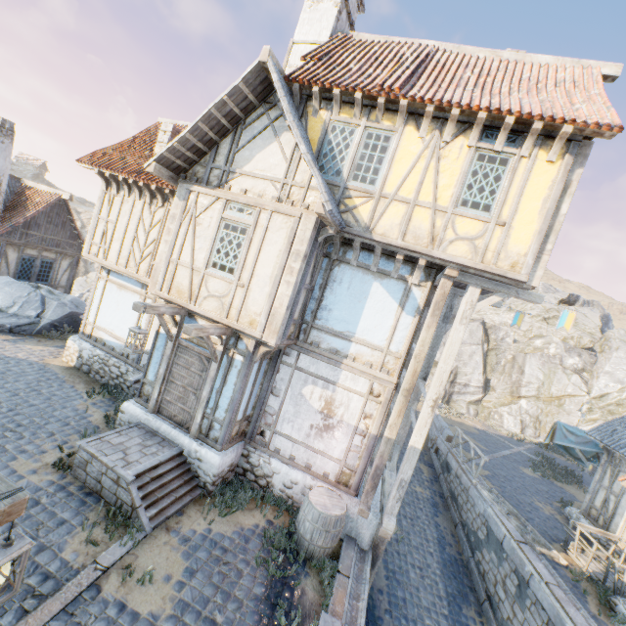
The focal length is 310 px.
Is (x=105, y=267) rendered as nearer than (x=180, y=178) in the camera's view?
No

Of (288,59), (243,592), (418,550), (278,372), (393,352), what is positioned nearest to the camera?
(243,592)

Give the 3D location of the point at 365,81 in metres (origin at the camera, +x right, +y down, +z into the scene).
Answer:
(1.23, -5.45, 7.37)

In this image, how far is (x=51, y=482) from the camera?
6.44m

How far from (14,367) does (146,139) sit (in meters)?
9.04

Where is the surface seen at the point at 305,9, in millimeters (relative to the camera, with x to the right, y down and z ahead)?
(-223, -9248, 9531)

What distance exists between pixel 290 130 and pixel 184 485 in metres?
8.34

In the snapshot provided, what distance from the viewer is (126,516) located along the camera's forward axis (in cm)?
619

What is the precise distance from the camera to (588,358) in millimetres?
32375

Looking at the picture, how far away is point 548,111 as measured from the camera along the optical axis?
601 centimetres

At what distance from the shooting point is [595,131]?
5789 millimetres

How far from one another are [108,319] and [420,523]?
14.3m

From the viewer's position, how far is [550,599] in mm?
7883

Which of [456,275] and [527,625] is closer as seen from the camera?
[456,275]

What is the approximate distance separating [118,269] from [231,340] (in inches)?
218

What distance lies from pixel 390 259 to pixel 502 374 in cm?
3689

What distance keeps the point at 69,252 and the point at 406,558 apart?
21.6 meters

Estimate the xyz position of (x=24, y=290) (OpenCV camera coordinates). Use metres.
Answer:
(-12.70, -1.01, 13.80)

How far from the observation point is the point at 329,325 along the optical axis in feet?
26.1

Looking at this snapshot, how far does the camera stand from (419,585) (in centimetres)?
1006

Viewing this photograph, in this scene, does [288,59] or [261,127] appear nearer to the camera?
[261,127]

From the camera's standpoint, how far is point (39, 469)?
667 centimetres

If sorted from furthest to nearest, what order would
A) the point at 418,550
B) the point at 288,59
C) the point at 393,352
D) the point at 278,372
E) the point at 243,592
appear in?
1. the point at 418,550
2. the point at 288,59
3. the point at 278,372
4. the point at 393,352
5. the point at 243,592
